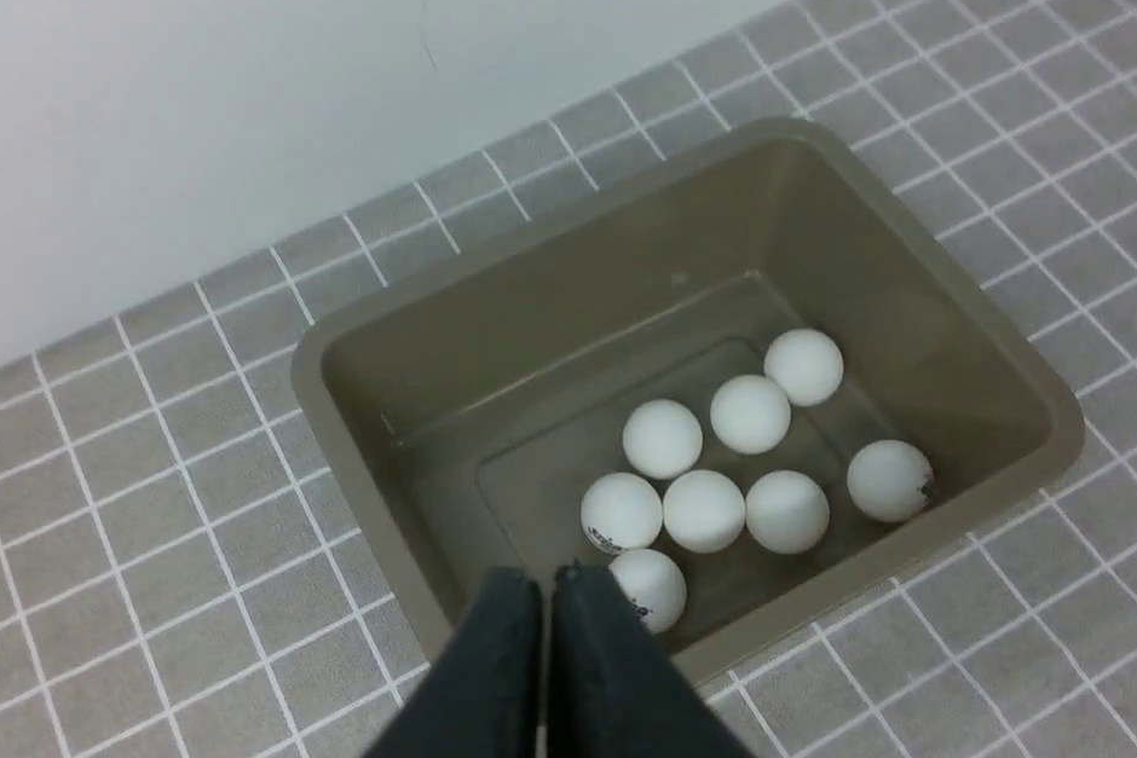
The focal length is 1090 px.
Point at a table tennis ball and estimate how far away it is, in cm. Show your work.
Position in the image: (705, 510)
Edge pixels: (704, 469), (704, 553)
Span in the image = 553 − 469 = 84 px
Actual span ≈ 4.0 cm
Distance from the camera = focal length × actual span ÷ span in the image = 1090 × 4.0 ÷ 84 = 51.9 cm
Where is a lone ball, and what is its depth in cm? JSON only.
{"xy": [889, 481], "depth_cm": 52.3}
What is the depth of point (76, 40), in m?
0.45
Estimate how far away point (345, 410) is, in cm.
50.4
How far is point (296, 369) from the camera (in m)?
0.49
